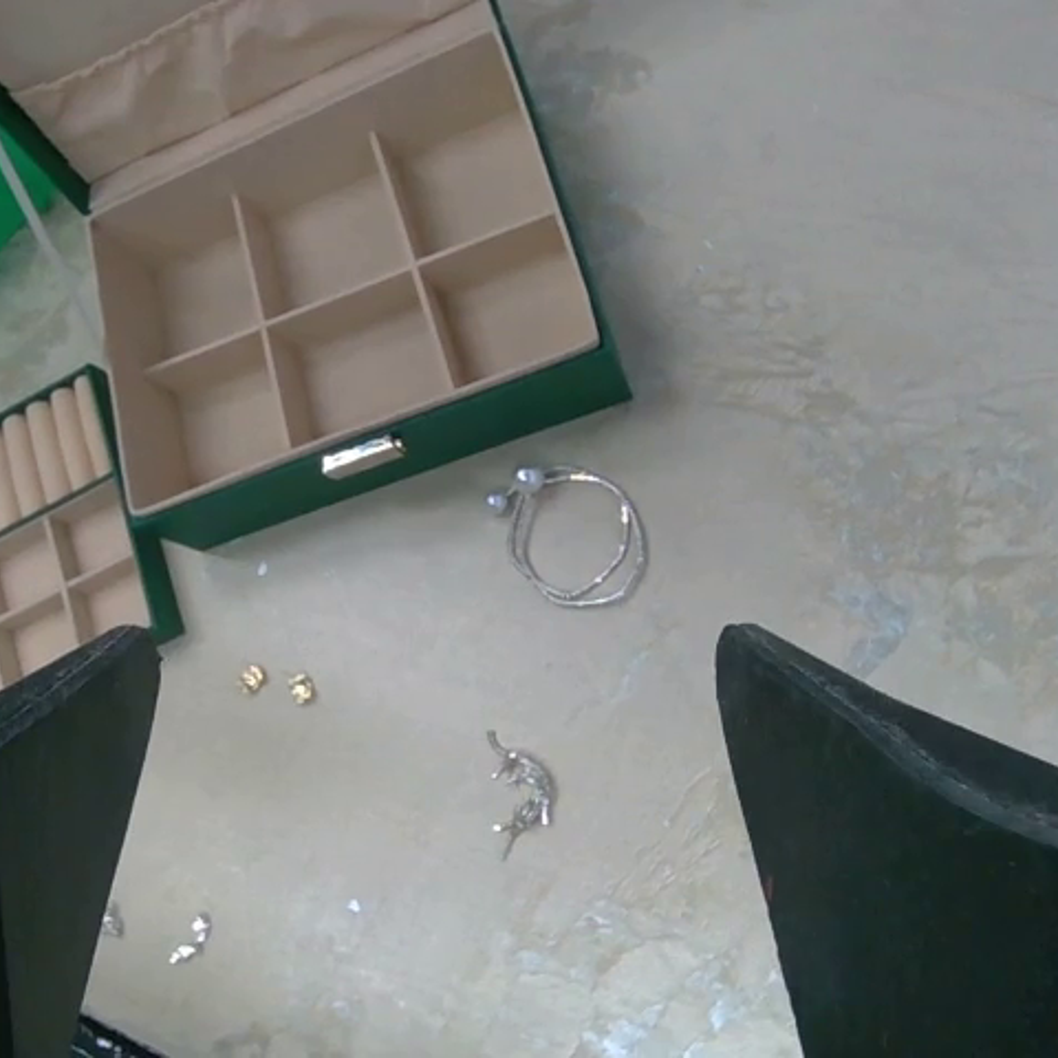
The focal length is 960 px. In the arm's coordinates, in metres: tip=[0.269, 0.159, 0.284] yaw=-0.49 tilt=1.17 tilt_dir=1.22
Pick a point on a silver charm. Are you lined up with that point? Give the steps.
Silver charm: at (532, 483)
Where the gripper would land, going straight down: (651, 735)
Error right in the image ≈ -0.045 m
Error up in the image ≈ 0.112 m
Image right, in the arm's axes = (cos(yaw), sin(yaw)) = (cos(-0.49), sin(-0.49)) = (0.882, -0.471)
Image up, in the arm's axes = (-sin(yaw), cos(yaw)) = (0.471, 0.882)
Move = error right × image right + error up × image up = -0.045 × (0.882, -0.471) + 0.112 × (0.471, 0.882) = (0.013, 0.120) m
Target = tip + move = (0.269, 0.159) + (0.013, 0.120) = (0.282, 0.279) m
Length of the move = √(0.013² + 0.120²) = 0.121 m
Lined up (within 0.02 m)? 0.121 ≥ 0.02, so no
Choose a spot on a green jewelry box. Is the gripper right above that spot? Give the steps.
Green jewelry box: at (292, 153)
Where the gripper would land, going straight down: (651, 735)
Error right in the image ≈ -0.151 m
Error up in the image ≈ 0.280 m
Image right, in the arm's axes = (cos(yaw), sin(yaw)) = (cos(-0.49), sin(-0.49)) = (0.882, -0.471)
Image up, in the arm's axes = (-sin(yaw), cos(yaw)) = (0.471, 0.882)
Move = error right × image right + error up × image up = -0.151 × (0.882, -0.471) + 0.280 × (0.471, 0.882) = (-0.001, 0.318) m
Target = tip + move = (0.269, 0.159) + (-0.001, 0.318) = (0.268, 0.477) m
Length of the move = √((-0.001)² + 0.318²) = 0.318 m
Lined up (within 0.02 m)? 0.318 ≥ 0.02, so no
